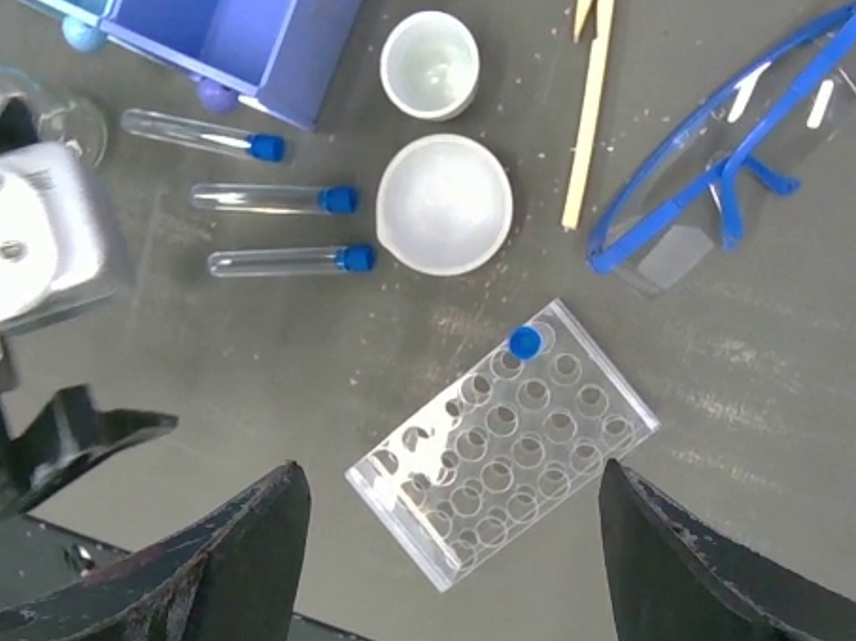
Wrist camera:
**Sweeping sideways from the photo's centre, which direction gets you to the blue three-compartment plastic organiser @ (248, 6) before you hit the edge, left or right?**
left

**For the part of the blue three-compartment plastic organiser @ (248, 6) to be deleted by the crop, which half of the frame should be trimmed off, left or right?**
left

